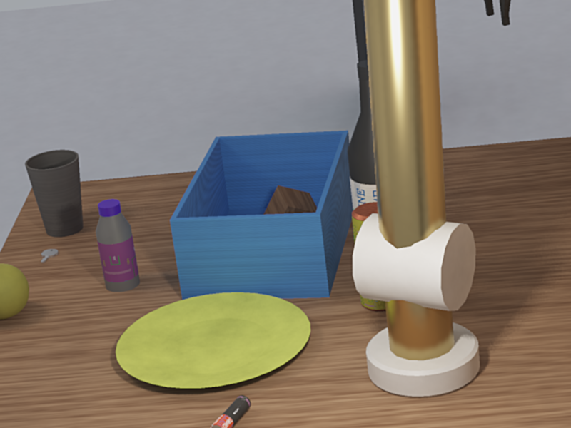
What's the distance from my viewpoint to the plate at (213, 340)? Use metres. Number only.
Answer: 1.87
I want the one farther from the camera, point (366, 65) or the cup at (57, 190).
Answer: cup at (57, 190)
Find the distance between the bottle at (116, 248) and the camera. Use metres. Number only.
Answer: 2.01
